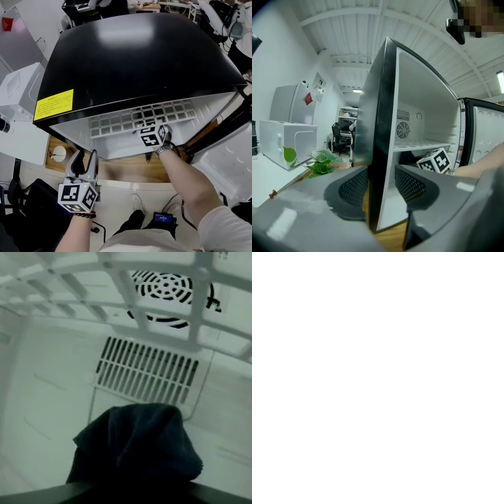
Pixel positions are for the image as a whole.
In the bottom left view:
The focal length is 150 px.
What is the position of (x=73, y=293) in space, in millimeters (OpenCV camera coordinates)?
(-34, -54, 90)

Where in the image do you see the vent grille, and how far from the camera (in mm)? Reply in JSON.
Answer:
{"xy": [152, 371], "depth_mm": 129}

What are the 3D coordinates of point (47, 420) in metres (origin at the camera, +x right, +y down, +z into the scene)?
(-0.090, 0.046, 0.157)

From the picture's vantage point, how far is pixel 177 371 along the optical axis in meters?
0.122

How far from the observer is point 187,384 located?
0.118 m

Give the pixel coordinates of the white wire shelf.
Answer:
(216, 270)

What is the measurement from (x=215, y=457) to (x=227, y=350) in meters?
0.083

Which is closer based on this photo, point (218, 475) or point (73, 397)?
point (218, 475)

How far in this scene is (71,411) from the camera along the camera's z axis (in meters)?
0.149

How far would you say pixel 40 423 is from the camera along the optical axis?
0.159 metres

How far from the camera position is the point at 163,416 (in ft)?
0.283

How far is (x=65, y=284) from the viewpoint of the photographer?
82 mm

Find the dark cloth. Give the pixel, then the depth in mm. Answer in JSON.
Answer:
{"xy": [135, 447], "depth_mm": 79}

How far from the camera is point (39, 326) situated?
18.8cm

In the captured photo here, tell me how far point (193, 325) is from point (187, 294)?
5.9 cm

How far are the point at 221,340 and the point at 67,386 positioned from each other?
151mm

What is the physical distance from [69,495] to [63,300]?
0.122m

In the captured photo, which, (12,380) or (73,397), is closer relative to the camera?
(73,397)

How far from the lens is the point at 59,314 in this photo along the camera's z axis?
0.143 meters

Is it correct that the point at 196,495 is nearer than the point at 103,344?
Yes
